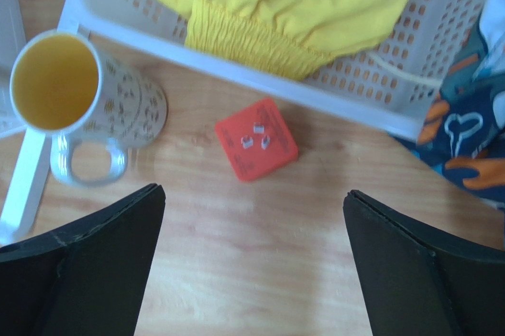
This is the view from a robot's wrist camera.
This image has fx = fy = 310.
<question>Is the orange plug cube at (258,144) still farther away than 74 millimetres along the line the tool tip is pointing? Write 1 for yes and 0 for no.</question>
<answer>1</answer>
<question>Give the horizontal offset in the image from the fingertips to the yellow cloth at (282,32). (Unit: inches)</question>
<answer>Close to 1.0 inches right.</answer>
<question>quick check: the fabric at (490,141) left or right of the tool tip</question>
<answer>Right for the fabric at (490,141).</answer>
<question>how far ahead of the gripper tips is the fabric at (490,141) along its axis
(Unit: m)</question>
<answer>Looks like 0.078 metres.</answer>
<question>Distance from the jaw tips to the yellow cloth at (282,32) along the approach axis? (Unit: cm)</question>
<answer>17.4 centimetres forward.</answer>
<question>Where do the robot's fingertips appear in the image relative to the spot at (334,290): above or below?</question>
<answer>The robot's fingertips appear above the spot at (334,290) in the image.</answer>
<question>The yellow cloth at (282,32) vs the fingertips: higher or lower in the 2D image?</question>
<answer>In the 2D image, the yellow cloth at (282,32) appears higher than the fingertips.</answer>
